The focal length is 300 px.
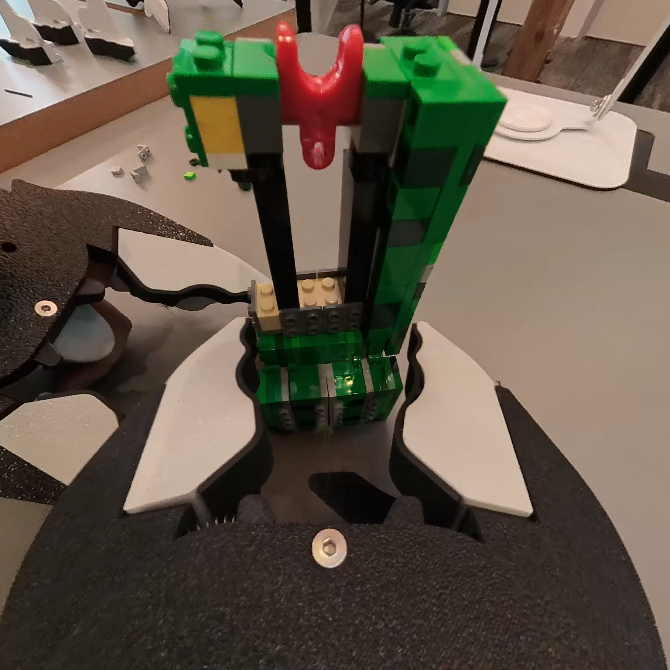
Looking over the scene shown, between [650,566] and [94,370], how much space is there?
0.912 feet

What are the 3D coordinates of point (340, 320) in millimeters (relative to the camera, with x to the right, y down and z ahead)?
(2, -5, 112)

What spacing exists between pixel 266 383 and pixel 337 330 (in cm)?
4.0

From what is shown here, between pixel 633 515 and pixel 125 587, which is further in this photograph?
pixel 633 515

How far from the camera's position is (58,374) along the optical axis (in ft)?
0.445

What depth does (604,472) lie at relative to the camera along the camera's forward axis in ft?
0.502

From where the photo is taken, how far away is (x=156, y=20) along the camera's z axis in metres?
0.451

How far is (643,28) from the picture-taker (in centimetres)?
231.6

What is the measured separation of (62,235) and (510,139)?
1.294 ft

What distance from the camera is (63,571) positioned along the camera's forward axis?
4.8cm

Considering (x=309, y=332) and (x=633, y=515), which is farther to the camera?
(x=633, y=515)

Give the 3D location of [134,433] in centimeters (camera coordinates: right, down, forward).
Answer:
(-4.9, 2.4, 7.2)

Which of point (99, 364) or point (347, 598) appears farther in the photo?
point (99, 364)

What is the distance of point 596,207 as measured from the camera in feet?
0.881

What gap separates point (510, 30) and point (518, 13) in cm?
15.3

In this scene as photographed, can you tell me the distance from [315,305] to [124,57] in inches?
18.78

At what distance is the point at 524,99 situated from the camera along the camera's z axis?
1.215 ft

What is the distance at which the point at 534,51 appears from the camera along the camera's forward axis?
1734mm

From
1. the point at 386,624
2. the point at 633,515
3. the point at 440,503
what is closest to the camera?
the point at 386,624

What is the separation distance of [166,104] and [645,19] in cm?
375.4

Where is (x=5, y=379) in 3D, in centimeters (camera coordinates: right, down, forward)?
(-11.7, 1.6, 10.4)

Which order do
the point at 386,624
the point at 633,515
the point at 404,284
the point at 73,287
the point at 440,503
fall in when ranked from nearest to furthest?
the point at 386,624 < the point at 440,503 < the point at 404,284 < the point at 73,287 < the point at 633,515

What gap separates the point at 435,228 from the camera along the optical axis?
7.3 centimetres
